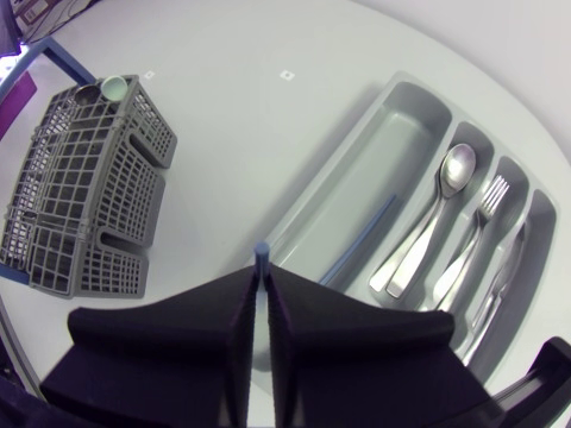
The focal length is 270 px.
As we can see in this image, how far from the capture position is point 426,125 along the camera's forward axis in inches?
11.64

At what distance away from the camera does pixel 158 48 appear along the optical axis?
1.275ft

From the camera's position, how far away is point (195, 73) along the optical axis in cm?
35.8

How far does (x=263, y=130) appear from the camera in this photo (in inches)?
12.55

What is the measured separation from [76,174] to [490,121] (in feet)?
1.721

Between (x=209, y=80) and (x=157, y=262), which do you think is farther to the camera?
(x=209, y=80)

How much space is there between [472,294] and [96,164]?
1.253 ft

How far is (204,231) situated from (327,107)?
214 millimetres

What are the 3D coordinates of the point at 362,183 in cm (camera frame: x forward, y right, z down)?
(29.1, 8.5, -3.3)

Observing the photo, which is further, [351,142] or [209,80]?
[209,80]

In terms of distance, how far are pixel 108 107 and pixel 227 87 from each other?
0.183 meters

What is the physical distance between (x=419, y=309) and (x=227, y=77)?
1.223 ft

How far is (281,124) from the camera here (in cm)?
32.0

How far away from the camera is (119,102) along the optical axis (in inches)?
8.09

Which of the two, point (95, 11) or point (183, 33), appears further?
point (95, 11)

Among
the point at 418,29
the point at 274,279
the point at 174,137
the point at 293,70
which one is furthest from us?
the point at 418,29

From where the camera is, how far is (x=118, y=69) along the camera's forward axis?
384 mm

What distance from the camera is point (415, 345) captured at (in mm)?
42

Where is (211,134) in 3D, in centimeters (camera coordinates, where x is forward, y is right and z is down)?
(32.2, -9.3, -10.0)

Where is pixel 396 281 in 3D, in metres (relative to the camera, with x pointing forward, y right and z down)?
(0.256, 0.114, 0.069)

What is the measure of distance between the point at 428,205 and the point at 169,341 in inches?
11.79

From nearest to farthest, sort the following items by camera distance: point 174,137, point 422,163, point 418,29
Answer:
point 422,163 < point 174,137 < point 418,29

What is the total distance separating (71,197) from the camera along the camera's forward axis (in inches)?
6.92
